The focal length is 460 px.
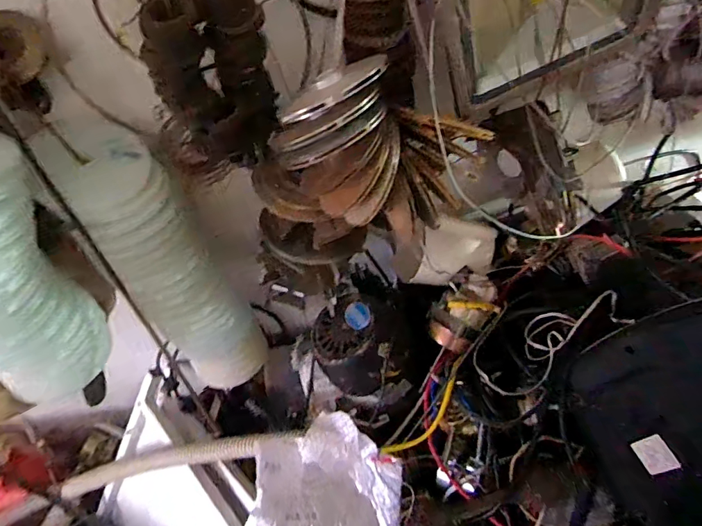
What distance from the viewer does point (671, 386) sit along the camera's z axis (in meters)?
0.48

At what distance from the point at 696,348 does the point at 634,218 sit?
293mm

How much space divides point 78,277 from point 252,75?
0.31 metres

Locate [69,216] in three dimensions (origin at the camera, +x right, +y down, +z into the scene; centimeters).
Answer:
(-27.1, -4.5, 46.7)

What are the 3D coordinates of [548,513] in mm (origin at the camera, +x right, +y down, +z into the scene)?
(242, 308, 545)

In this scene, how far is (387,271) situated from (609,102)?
381 mm

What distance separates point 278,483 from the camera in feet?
2.00

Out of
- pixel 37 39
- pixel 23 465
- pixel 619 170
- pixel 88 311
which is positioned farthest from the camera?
pixel 23 465

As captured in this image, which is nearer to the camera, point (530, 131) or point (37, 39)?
point (37, 39)

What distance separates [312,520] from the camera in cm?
59.5

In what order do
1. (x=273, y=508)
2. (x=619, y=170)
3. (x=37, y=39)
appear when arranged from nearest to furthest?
1. (x=37, y=39)
2. (x=273, y=508)
3. (x=619, y=170)

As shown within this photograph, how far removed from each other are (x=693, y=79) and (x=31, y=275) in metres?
0.70

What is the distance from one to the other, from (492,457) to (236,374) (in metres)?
0.43

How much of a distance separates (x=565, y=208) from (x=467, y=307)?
0.19 metres

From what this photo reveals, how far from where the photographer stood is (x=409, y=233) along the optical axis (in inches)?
25.81

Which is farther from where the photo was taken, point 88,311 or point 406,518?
point 406,518

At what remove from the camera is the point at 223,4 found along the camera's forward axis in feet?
1.26

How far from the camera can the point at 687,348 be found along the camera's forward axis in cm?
46.2

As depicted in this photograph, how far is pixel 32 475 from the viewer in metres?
0.95

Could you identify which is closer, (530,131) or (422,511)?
(530,131)

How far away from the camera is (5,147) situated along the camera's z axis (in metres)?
0.41

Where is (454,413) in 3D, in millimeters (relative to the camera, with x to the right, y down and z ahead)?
(148, 214, 642)

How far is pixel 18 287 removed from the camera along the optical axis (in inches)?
17.09
